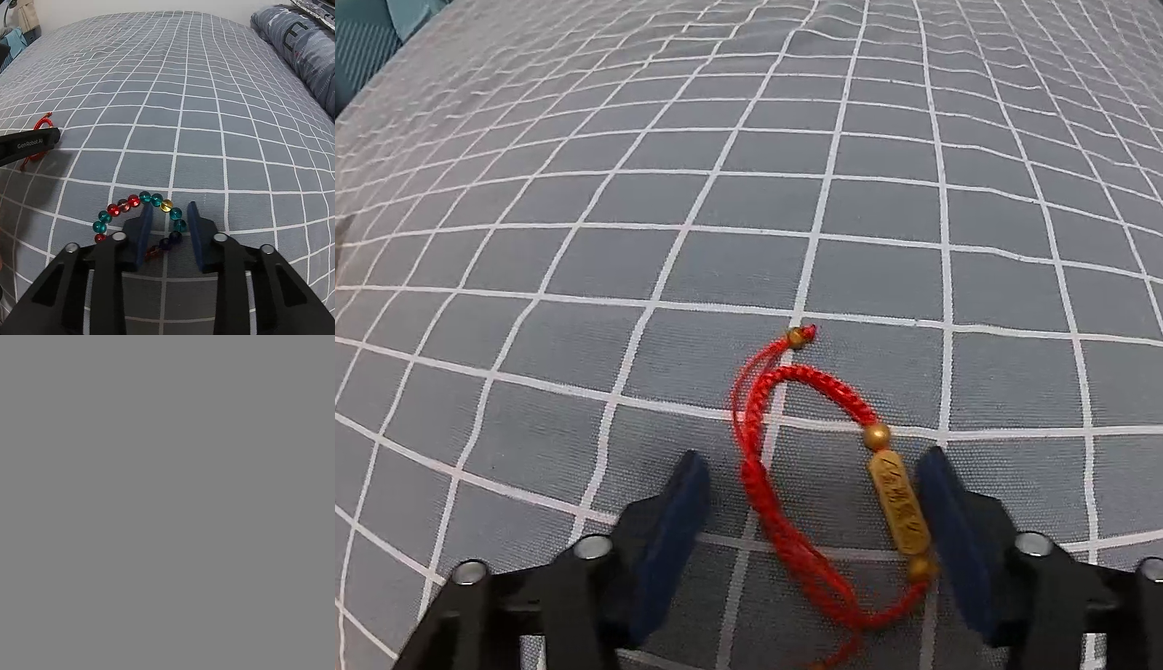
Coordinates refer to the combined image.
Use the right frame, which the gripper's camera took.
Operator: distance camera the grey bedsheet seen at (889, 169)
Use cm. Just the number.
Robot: 18.4
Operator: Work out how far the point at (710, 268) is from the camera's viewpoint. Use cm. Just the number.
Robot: 15.9
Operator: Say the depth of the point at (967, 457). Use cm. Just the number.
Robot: 11.1
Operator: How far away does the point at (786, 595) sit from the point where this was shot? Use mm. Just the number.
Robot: 97
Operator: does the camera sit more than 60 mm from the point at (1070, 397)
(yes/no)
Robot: yes
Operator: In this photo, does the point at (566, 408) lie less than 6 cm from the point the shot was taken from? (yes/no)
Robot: no
